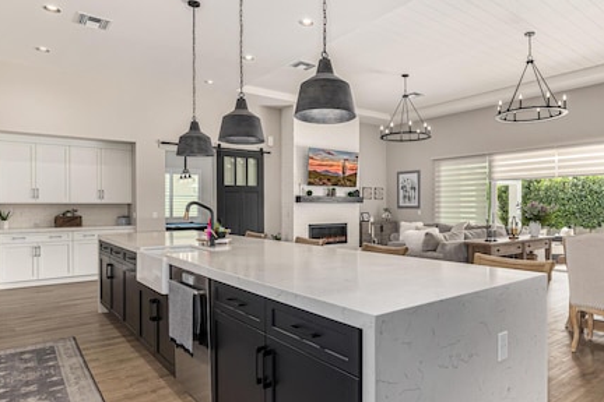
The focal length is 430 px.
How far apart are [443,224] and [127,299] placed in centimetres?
686

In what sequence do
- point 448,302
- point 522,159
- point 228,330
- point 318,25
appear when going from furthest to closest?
point 522,159 → point 318,25 → point 228,330 → point 448,302

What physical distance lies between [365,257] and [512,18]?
12.3 feet

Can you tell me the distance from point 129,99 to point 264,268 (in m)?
6.17

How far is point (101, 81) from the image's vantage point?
732 cm

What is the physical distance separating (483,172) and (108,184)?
7.04 m

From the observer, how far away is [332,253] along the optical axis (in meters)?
2.94

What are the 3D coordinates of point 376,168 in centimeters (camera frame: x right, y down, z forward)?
(191, -82, 1085)

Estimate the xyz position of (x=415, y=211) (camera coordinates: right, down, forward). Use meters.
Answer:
(2.76, 0.26, 10.23)

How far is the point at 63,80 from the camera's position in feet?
23.1

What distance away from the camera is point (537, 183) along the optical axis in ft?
34.3

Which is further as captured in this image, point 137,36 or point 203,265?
point 137,36

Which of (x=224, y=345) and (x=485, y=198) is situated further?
(x=485, y=198)

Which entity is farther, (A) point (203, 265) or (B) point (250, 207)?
(B) point (250, 207)

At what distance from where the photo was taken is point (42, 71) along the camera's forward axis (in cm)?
691

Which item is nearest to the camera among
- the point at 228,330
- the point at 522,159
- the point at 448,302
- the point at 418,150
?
the point at 448,302

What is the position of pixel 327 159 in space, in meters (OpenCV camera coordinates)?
(0.57, -0.85, 9.06)

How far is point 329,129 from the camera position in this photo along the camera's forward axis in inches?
359

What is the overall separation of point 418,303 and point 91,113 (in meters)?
7.07

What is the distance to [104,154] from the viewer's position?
758 centimetres

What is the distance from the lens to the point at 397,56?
619cm

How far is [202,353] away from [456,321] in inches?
61.7

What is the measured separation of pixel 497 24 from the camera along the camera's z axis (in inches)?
194
